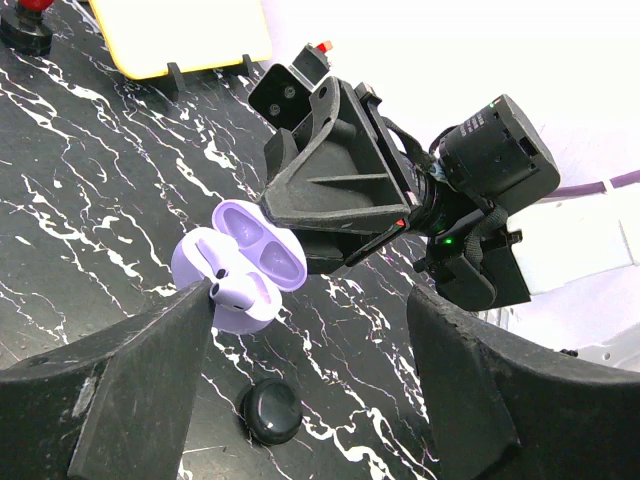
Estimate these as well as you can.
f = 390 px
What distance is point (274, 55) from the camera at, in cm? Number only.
66.0
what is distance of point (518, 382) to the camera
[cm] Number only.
6.8
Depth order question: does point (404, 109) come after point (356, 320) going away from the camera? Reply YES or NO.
YES
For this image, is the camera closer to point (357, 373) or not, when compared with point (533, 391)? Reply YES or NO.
NO
